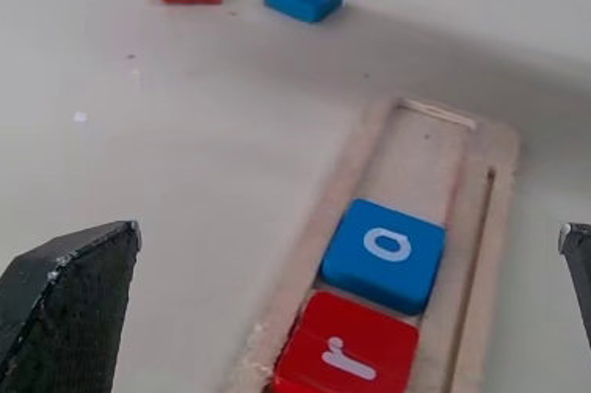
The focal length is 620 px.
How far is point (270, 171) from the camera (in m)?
0.200
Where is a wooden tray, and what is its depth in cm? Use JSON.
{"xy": [439, 165], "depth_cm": 21.7}
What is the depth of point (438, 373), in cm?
15.5
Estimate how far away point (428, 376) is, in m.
0.154
